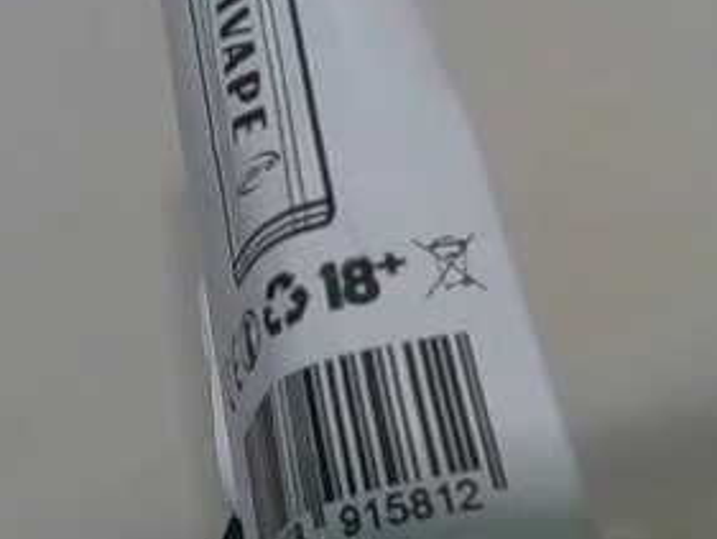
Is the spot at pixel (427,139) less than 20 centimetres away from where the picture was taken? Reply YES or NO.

YES

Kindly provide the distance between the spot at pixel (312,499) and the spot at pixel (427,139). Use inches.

1.1

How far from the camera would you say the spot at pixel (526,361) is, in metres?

0.067

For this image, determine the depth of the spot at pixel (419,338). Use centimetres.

6.6

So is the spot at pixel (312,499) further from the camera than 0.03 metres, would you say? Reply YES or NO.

YES

